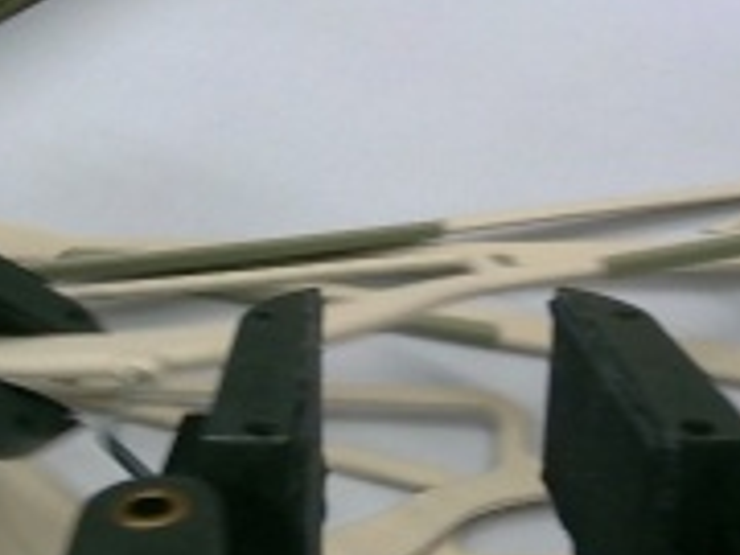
Check: the spot at pixel (610, 281) nearer than 10cm to camera? Yes or no?
No.
What's the range from the camera to the spot at pixel (528, 125)? Roughly is fine.
33cm.
distance from camera to the spot at pixel (59, 199)? Roughly is fine.
33cm.
Work out how far the spot at pixel (610, 281) is from the spot at pixel (400, 104). Roughly is fine.
12cm.
What distance is there between the spot at pixel (528, 125) and the spot at pixel (2, 511)? Roughly is fine.
22cm.
Estimate depth: the spot at pixel (400, 104). Roughly is fine.
35cm.
